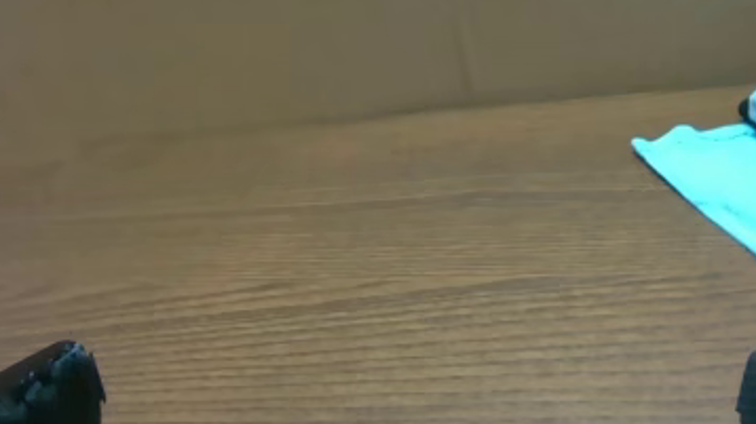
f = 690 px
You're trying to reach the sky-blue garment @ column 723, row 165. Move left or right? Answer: right
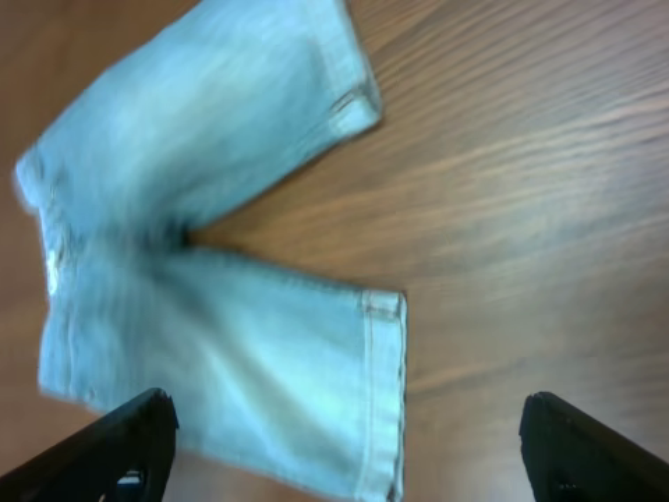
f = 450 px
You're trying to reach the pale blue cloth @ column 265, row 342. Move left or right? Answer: left
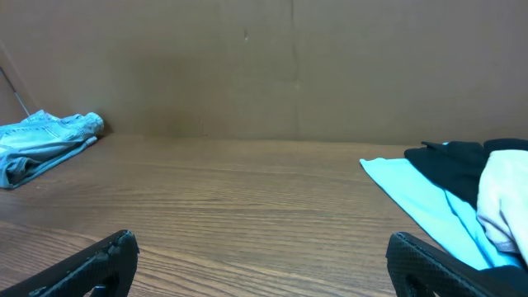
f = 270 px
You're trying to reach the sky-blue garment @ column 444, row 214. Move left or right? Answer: right
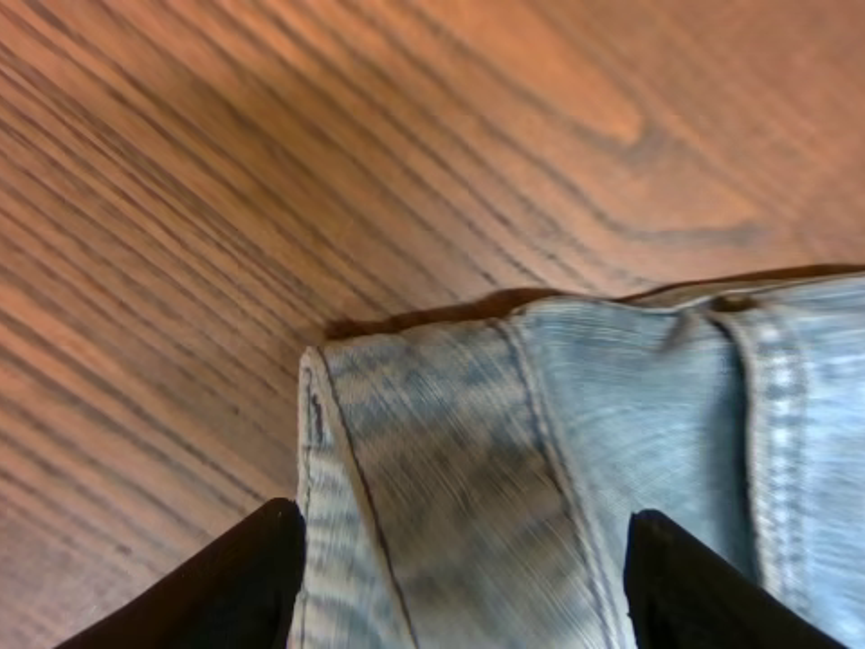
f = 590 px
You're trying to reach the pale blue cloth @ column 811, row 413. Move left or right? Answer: right
